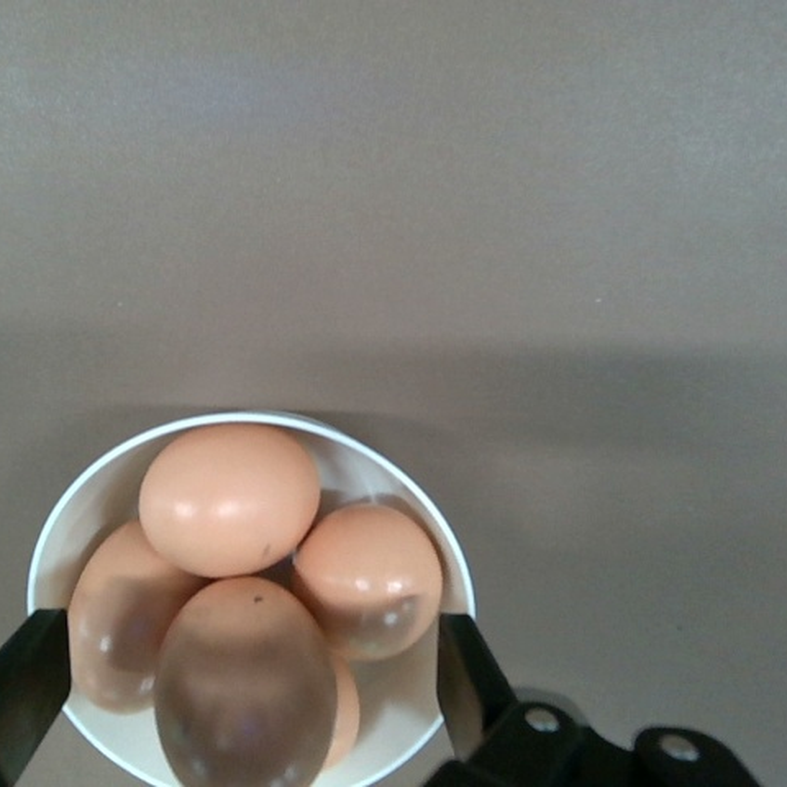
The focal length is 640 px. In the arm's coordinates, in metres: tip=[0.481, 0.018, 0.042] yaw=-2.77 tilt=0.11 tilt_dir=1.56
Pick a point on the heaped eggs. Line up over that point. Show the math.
Heaped eggs: pixel (246, 615)
Where the gripper would land: (259, 627)
Offset right in the picture ≈ -0.002 m
Offset up in the picture ≈ 0.011 m
Picture right, in the arm's axes = (cos(yaw), sin(yaw)) = (cos(-2.77), sin(-2.77)) = (-0.932, -0.363)
Picture up, in the arm's axes = (-sin(yaw), cos(yaw)) = (0.363, -0.932)
Move = offset right * picture right + offset up * picture up = -0.002 * (-0.932, -0.363) + 0.011 * (0.363, -0.932) = (0.006, -0.010) m
Goal = tip + move = (0.481, 0.018) + (0.006, -0.010) = (0.487, 0.008) m
Length of the move = sqrt(0.006^2 + (-0.010)^2) = 0.012 m
Lined up before moving (within 0.02 m)? 0.012 < 0.02, so yes
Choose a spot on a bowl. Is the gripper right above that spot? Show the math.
Bowl: pixel (84, 509)
Where the gripper would land: (259, 627)
Offset right in the picture ≈ -0.048 m
Offset up in the picture ≈ 0.027 m
Picture right, in the arm's axes = (cos(yaw), sin(yaw)) = (cos(-2.77), sin(-2.77)) = (-0.932, -0.363)
Picture up, in the arm's axes = (-sin(yaw), cos(yaw)) = (0.363, -0.932)
Move = offset right * picture right + offset up * picture up = -0.048 * (-0.932, -0.363) + 0.027 * (0.363, -0.932) = (0.055, -0.008) m
Goal = tip + move = (0.481, 0.018) + (0.055, -0.008) = (0.536, 0.010) m
Length of the move = sqrt(0.055^2 + (-0.008)^2) = 0.056 m
Lined up (within 0.02 m)? 0.056 >= 0.02, so no
